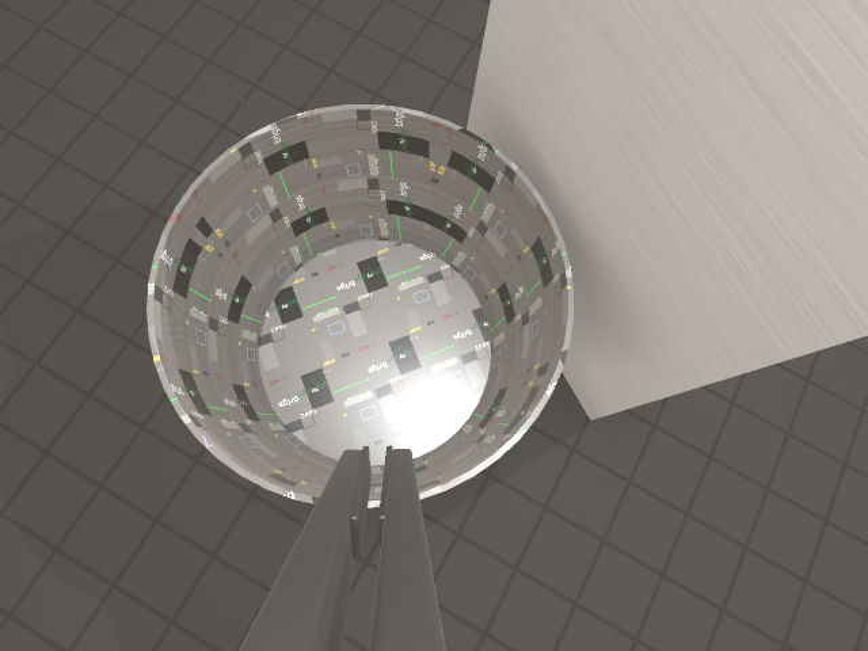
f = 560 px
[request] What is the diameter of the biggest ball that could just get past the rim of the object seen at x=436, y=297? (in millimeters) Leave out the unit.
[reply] 161
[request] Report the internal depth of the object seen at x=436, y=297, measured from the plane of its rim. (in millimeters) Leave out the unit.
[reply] 105
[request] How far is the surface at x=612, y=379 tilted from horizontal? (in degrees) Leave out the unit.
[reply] 90
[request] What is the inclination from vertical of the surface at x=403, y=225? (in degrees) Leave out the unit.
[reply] 12
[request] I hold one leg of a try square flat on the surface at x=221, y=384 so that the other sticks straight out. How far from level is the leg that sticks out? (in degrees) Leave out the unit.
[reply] 9
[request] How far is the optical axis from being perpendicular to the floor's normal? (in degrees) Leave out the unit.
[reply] 74
